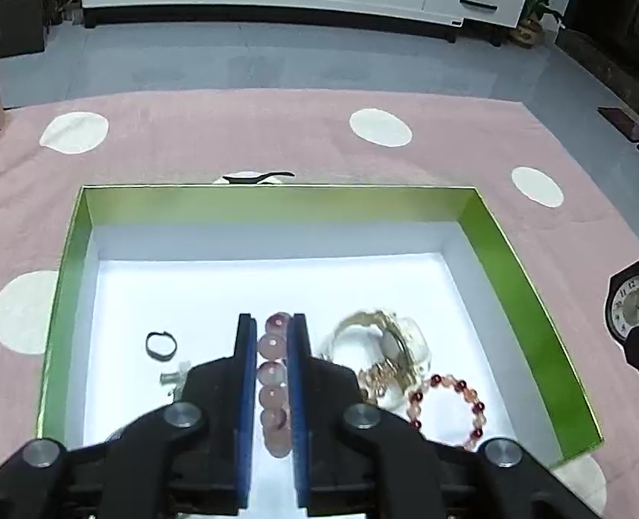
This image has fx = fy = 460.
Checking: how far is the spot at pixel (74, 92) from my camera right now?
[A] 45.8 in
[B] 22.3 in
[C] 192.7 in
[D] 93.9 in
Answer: A
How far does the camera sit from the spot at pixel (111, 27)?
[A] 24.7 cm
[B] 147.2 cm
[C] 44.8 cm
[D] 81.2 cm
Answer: B
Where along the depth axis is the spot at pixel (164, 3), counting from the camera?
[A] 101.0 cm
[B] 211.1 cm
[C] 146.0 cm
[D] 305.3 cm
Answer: C
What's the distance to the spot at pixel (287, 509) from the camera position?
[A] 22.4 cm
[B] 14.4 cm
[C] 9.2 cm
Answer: A
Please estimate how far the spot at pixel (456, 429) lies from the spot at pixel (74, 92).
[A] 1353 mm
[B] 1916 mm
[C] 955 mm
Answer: A
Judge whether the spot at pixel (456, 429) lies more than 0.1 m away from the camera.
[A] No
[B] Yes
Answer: B
